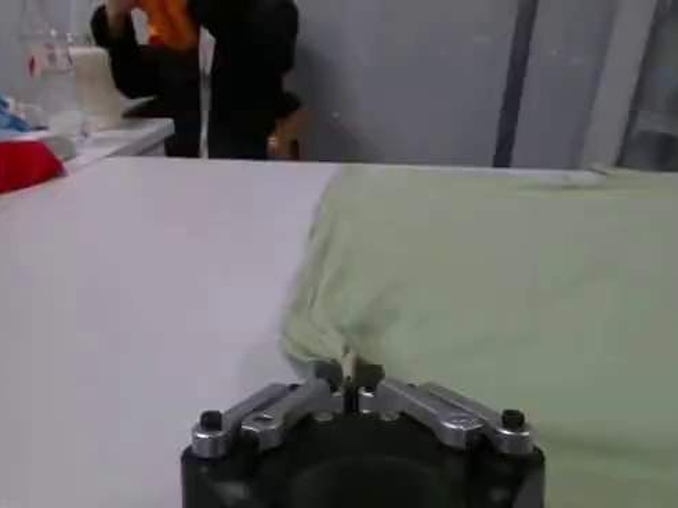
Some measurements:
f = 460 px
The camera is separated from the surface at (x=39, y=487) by 0.190 meters.
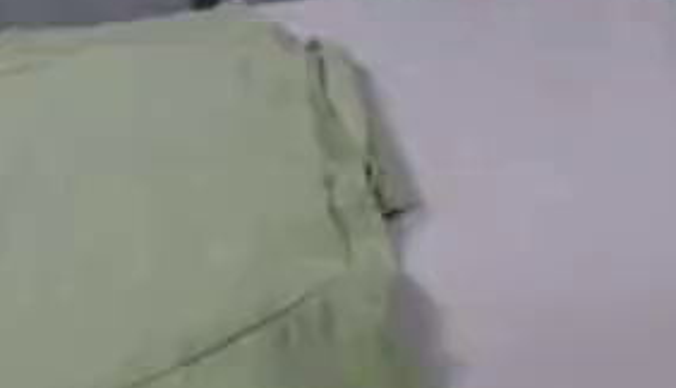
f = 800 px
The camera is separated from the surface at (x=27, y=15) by 1.845 meters.
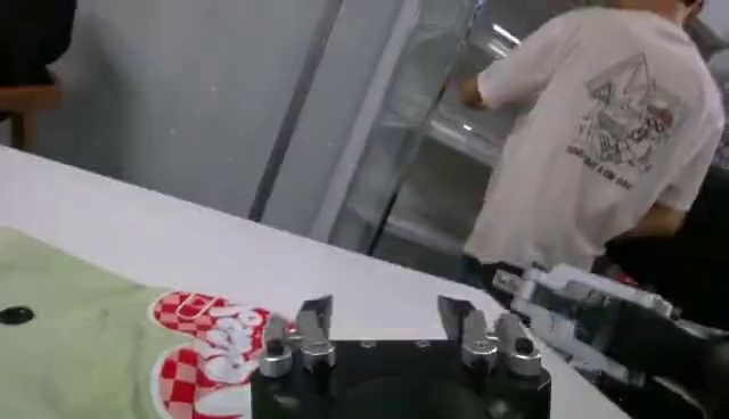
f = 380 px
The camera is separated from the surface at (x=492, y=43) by 1.369 meters.
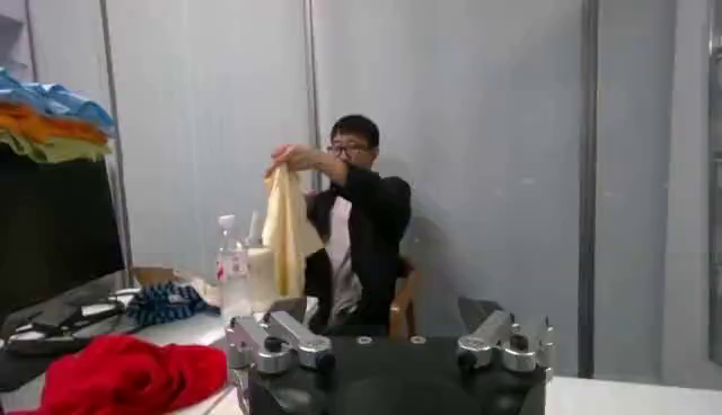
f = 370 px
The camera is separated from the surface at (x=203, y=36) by 2.041 meters.
